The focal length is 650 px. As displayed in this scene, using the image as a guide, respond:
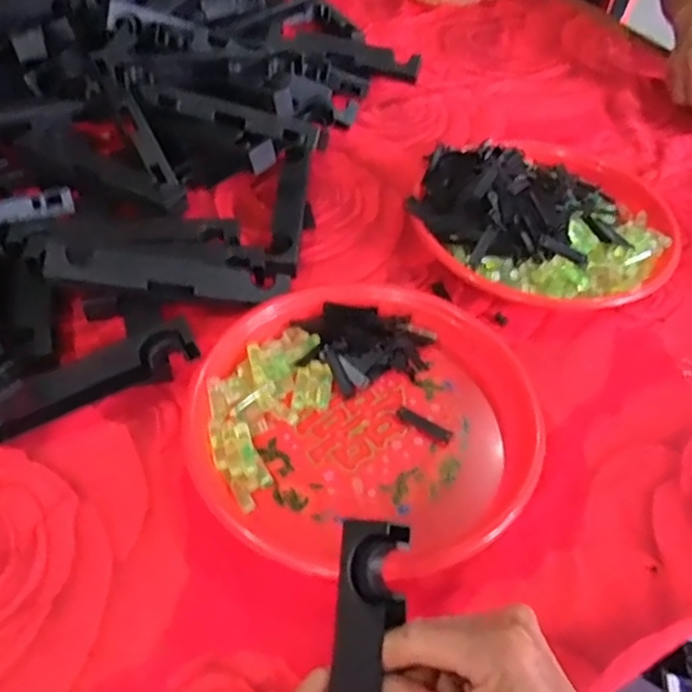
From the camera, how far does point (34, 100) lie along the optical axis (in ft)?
2.447

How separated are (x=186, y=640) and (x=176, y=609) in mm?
21

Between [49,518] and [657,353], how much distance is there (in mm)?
499

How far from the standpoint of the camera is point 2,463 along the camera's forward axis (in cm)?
47.2

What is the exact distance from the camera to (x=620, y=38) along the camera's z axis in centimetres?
93.1

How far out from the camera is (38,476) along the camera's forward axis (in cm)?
46.7

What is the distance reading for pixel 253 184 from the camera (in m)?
0.692

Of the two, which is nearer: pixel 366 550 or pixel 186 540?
pixel 366 550

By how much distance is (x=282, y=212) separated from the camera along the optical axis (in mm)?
631

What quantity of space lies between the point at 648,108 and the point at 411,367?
534 millimetres

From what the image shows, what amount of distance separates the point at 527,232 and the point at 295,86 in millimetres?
322

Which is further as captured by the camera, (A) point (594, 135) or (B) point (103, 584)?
(A) point (594, 135)

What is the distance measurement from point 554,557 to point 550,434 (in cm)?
9.0

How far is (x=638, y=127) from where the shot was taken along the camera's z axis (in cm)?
79.5

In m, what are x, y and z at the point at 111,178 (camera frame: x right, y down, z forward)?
(-0.230, -0.165, 0.642)

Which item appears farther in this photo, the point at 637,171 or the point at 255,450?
the point at 637,171

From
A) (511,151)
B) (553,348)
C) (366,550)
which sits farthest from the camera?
(511,151)

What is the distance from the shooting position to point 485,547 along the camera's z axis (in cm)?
43.6

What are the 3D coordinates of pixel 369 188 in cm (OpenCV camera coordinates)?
(2.6, -17.1, 70.7)

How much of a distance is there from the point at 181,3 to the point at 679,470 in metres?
0.726

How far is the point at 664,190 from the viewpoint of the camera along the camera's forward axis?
73.1 centimetres

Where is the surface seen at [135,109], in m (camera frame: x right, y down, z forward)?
(-0.218, -0.244, 0.674)

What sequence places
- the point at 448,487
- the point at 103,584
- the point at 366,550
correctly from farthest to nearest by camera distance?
the point at 448,487
the point at 103,584
the point at 366,550
